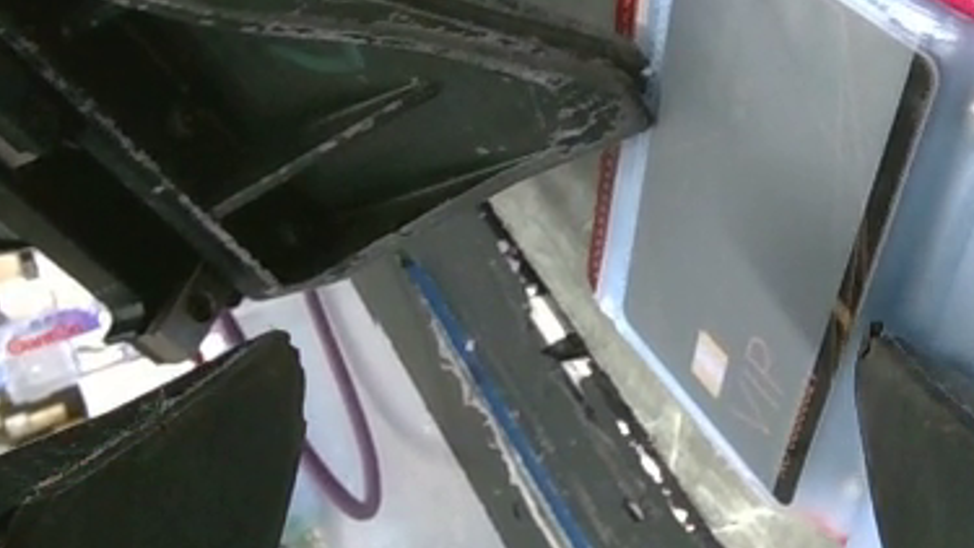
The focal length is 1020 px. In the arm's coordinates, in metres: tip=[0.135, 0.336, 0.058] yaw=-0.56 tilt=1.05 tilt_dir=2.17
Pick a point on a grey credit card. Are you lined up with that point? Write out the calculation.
Grey credit card: at (790, 120)
Going straight down, the gripper lands at: (774, 286)
Error right in the image ≈ -0.001 m
Error up in the image ≈ 0.029 m
Image right, in the arm's axes = (cos(yaw), sin(yaw)) = (cos(-0.56), sin(-0.56)) = (0.847, -0.531)
Image up, in the arm's axes = (-sin(yaw), cos(yaw)) = (0.531, 0.847)
Move = error right × image right + error up × image up = -0.001 × (0.847, -0.531) + 0.029 × (0.531, 0.847) = (0.015, 0.025) m
Goal = tip + move = (0.135, 0.336) + (0.015, 0.025) = (0.150, 0.361) m
Distance to move = √(0.015² + 0.025²) = 0.029 m
Lined up (within 0.02 m)? 0.029 ≥ 0.02, so no
